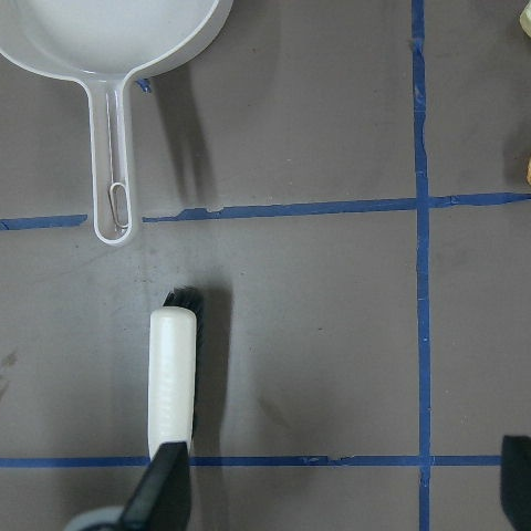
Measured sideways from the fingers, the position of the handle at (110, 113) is 16.0 cm left.
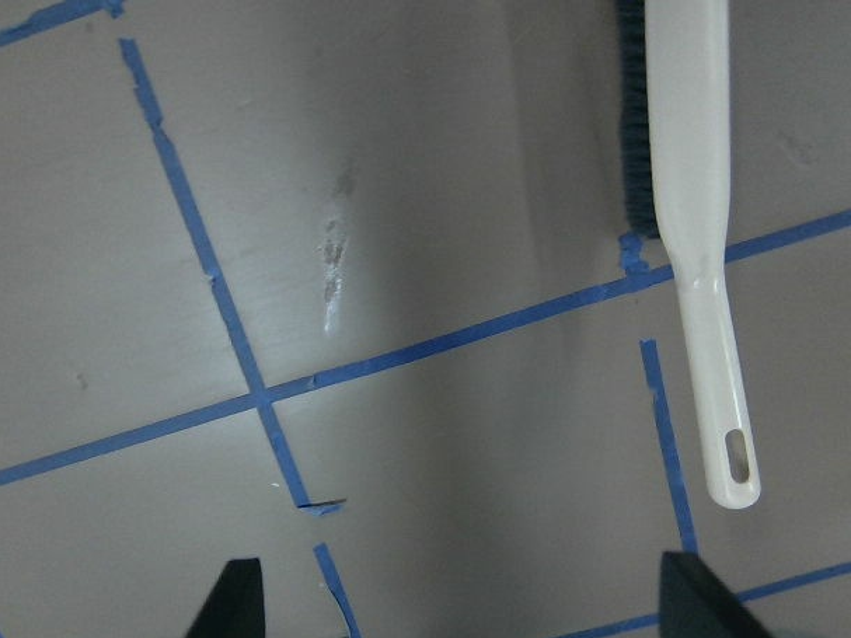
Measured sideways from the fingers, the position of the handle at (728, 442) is 15.4 cm right.
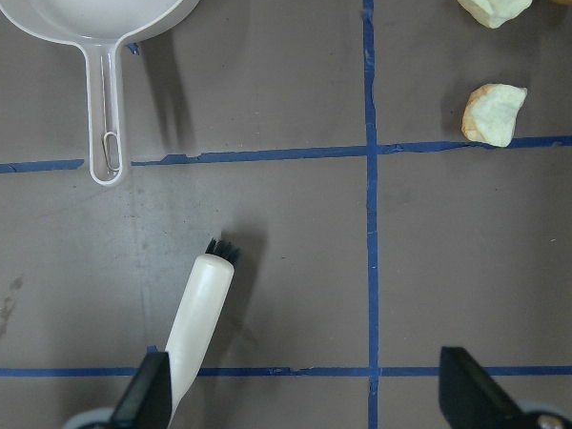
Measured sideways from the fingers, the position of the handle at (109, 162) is 15.4 cm left.
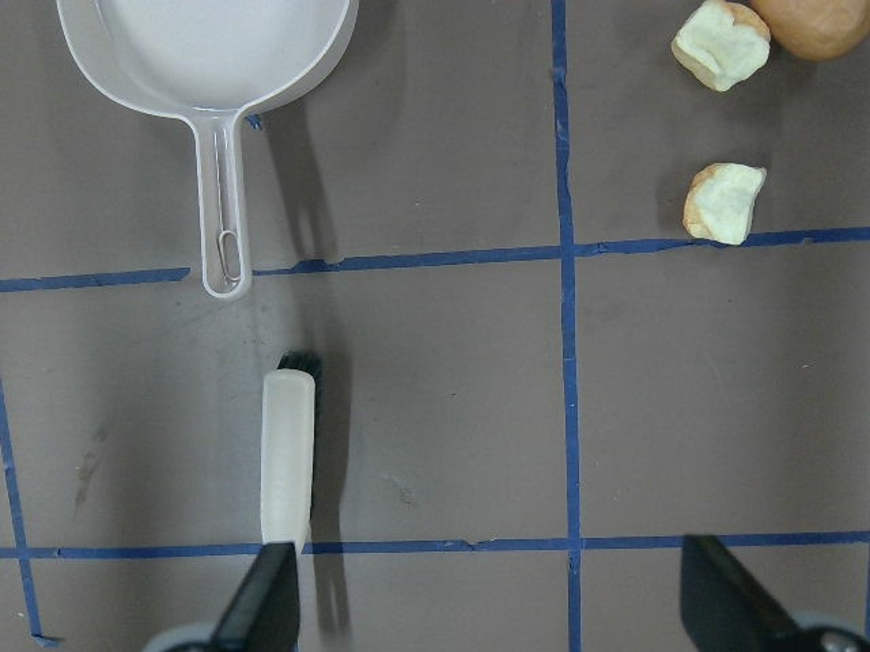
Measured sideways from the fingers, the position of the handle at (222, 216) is 15.8 cm left.
